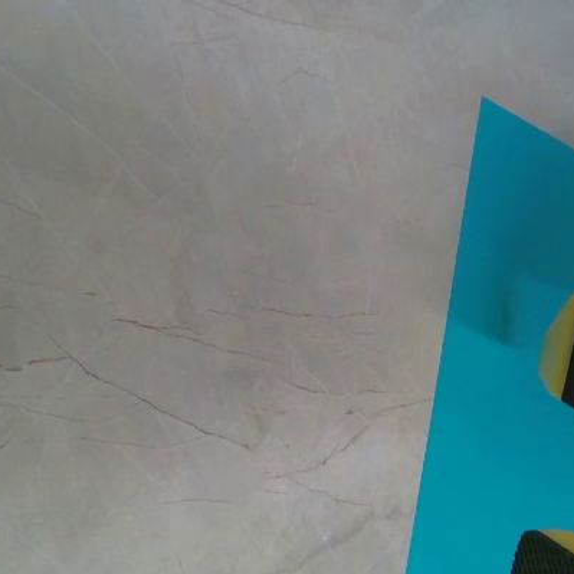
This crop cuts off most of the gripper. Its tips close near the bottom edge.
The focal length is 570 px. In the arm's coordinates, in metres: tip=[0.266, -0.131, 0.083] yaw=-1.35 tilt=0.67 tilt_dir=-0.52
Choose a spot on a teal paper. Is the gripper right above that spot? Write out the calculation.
Teal paper: at (553, 223)
Where the gripper would land: (116, 483)
Gap right in the image ≈ 0.182 m
Gap up in the image ≈ 0.087 m
Image right, in the arm's axes = (cos(yaw), sin(yaw)) = (cos(-1.35), sin(-1.35)) = (0.219, -0.976)
Image up, in the arm's axes = (-sin(yaw), cos(yaw)) = (0.976, 0.219)
Move = gap right · image right + gap up · image up = 0.182 · (0.219, -0.976) + 0.087 · (0.976, 0.219) = (0.125, -0.159) m
New position = tip + move = (0.266, -0.131) + (0.125, -0.159) = (0.391, -0.290) m
Length of the move = √(0.125² + (-0.159)²) = 0.202 m
Lined up (within 0.02 m)? 0.202 ≥ 0.02, so no
